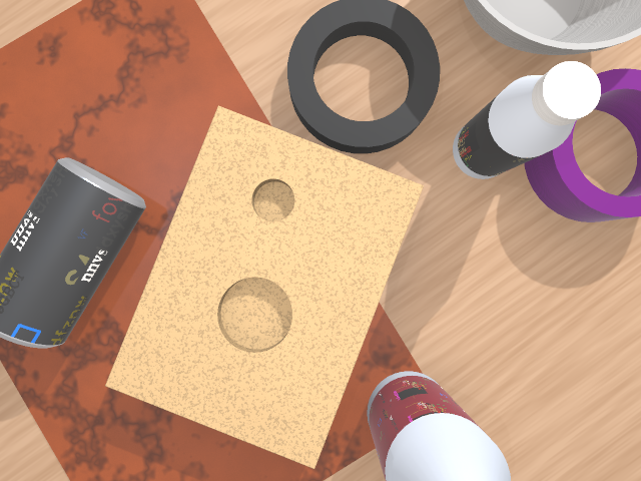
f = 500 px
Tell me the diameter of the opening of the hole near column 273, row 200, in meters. 0.03 m
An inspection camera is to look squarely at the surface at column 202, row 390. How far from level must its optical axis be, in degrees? 90 degrees
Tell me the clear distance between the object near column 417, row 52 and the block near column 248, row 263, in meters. 0.01 m
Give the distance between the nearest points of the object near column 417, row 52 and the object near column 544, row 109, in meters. 0.03 m
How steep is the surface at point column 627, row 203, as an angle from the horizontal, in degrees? 0 degrees
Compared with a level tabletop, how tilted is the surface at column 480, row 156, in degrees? 90 degrees
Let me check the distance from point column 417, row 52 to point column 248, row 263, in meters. 0.20 m
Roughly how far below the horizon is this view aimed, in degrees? 88 degrees
